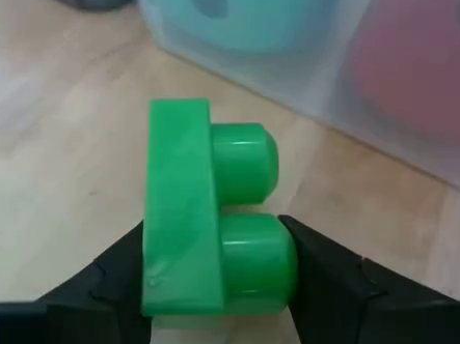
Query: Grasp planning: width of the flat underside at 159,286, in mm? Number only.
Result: 18
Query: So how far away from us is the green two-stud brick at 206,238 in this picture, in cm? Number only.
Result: 8.0
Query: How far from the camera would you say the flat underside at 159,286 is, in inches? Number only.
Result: 2.9
